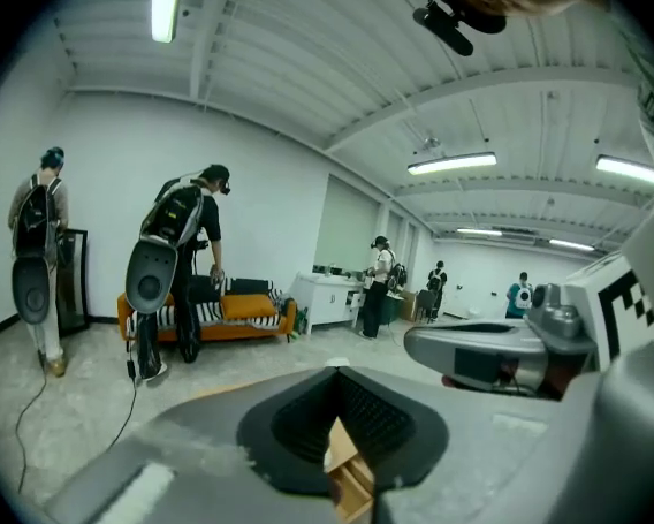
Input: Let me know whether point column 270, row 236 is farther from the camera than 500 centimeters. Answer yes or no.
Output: no
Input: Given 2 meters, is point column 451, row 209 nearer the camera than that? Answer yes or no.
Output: no
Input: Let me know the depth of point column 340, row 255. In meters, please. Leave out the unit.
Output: 3.060
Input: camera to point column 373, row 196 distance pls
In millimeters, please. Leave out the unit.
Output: 3241
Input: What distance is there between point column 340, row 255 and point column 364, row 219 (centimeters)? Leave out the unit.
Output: 89.5
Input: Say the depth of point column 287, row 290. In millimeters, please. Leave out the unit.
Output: 2394
